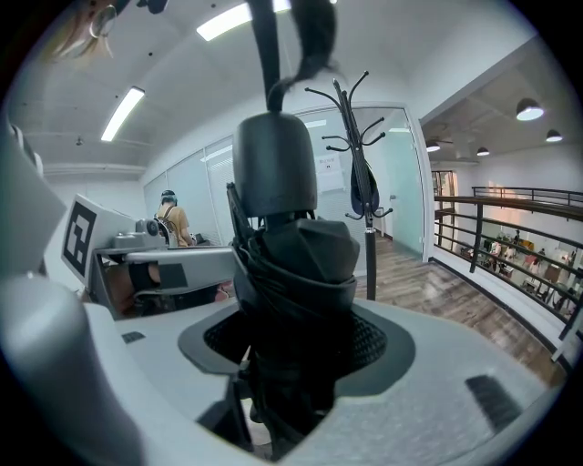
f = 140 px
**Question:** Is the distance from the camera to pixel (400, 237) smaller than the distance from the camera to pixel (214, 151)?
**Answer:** No.

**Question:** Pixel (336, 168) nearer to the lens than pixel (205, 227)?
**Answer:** Yes.

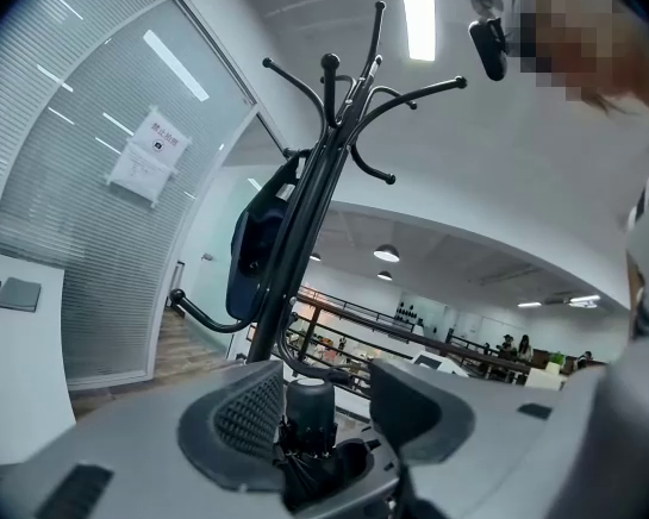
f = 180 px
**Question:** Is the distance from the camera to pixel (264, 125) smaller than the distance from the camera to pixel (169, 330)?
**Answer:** Yes.

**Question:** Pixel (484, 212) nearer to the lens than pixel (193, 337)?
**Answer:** Yes.

